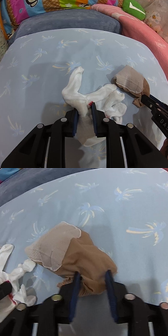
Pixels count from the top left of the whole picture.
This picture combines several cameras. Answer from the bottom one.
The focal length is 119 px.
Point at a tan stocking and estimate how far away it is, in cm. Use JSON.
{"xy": [76, 252], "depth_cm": 11.6}
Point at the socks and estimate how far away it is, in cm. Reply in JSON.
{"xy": [2, 260], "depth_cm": 16.5}
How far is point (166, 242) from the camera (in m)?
0.131
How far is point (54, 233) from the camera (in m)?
0.138
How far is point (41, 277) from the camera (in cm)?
14.1
